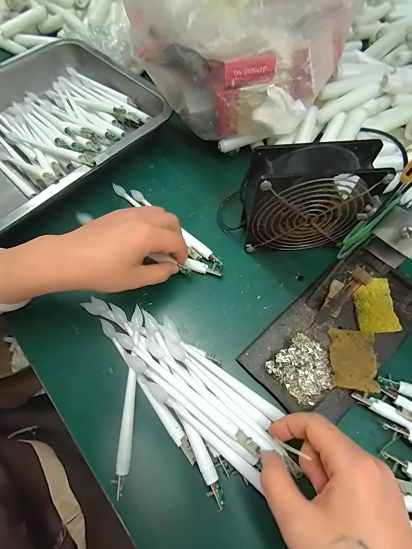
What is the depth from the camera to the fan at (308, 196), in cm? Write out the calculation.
Edges: (244, 178), (393, 178)
Real size across the line of sight ≈ 14.9 cm
Size in the image = 393 - 244 = 149 px
Focal length ≈ 300 px
Depth = focal length × real size / size in the image = 300 × 14.9 / 149 = 30.0 cm
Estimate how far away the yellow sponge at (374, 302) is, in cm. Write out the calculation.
Edges: (374, 277), (391, 333)
Real size across the line of sight ≈ 5.9 cm
Size in the image = √((391 - 374)² + (333 - 277)²) = 59 px
Depth = focal length × real size / size in the image = 300 × 5.9 / 59 = 30.0 cm
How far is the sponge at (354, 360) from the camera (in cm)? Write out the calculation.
Edges: (355, 331), (355, 390)
Real size across the line of sight ≈ 5.6 cm
Size in the image = 390 - 331 = 59 px
Depth = focal length × real size / size in the image = 300 × 5.6 / 59 = 28.5 cm
